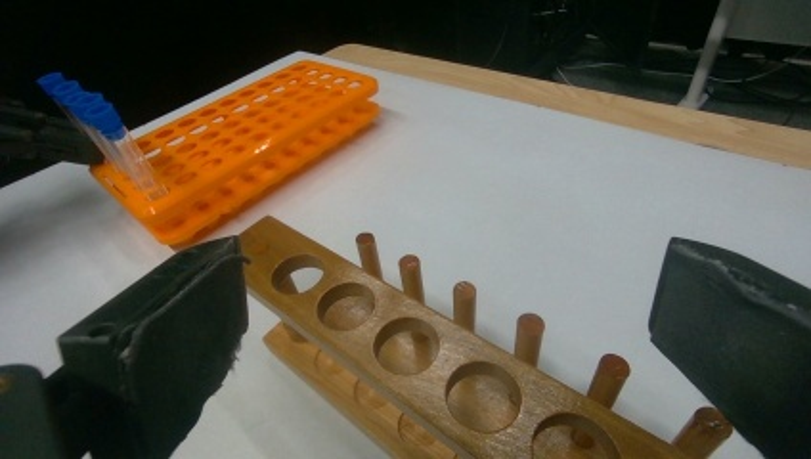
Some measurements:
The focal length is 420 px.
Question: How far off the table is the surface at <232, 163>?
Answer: It's 1.8 inches up.

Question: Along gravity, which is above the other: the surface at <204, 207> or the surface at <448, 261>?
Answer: It's the surface at <204, 207>.

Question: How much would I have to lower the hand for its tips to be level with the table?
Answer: The drop is 5.2 inches.

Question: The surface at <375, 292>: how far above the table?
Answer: Its height is 3.4 inches.

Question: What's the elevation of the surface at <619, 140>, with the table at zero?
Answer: Its height is 0.0 inches.

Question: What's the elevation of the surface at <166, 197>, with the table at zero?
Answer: Its height is 1.9 inches.

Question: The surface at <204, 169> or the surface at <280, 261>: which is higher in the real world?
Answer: The surface at <280, 261> is higher.

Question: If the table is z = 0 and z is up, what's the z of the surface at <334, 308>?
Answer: It's 3.1 inches up.

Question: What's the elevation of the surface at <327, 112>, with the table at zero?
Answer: Its height is 1.8 inches.

